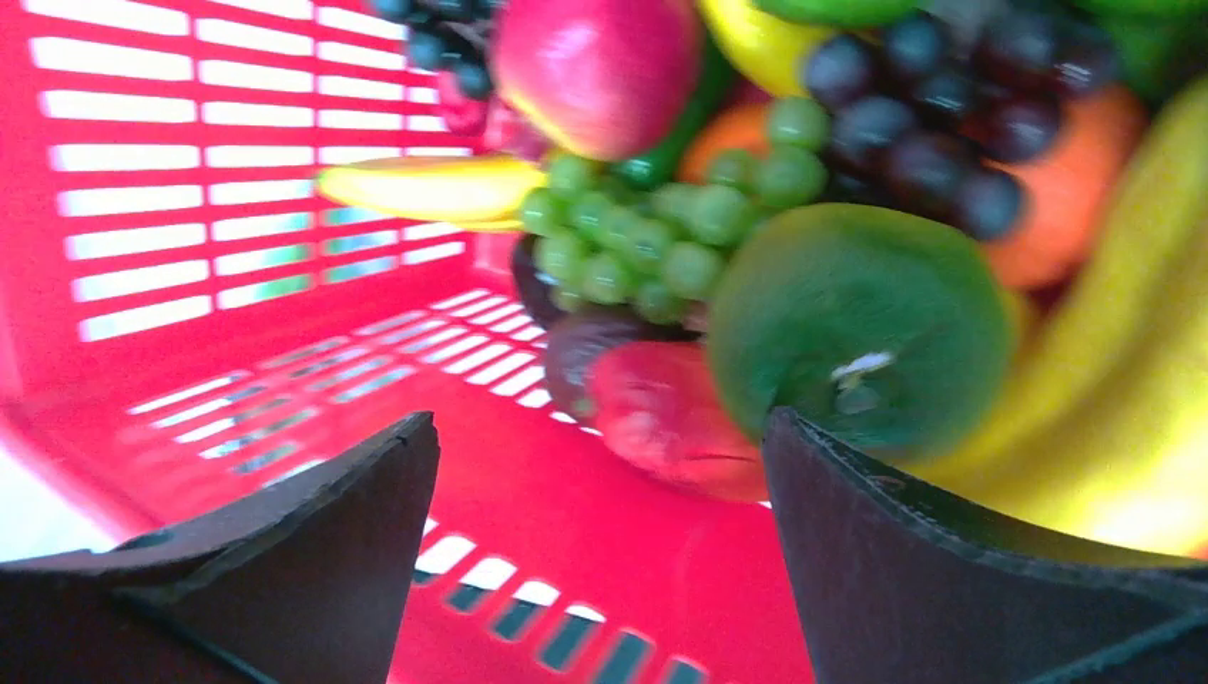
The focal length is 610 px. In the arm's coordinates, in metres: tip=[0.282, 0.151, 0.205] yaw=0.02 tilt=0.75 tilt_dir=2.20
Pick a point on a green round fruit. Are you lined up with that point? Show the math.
Green round fruit: at (855, 321)
Going straight down, the gripper lands at: (673, 354)
Gap right in the picture ~ 0.055 m
Gap up in the picture ~ 0.023 m
Picture right, in the arm's axes = (cos(yaw), sin(yaw)) = (cos(0.02), sin(0.02)) = (1.000, 0.020)
Picture up, in the arm's axes = (-sin(yaw), cos(yaw)) = (-0.020, 1.000)
Move = gap right * picture right + gap up * picture up = 0.055 * (1.000, 0.020) + 0.023 * (-0.020, 1.000) = (0.055, 0.024) m
New position = tip + move = (0.282, 0.151) + (0.055, 0.024) = (0.337, 0.175) m
Length of the move = sqrt(0.055**2 + 0.024**2) = 0.060 m
Lined up (within 0.02 m)? 0.060 >= 0.02, so no
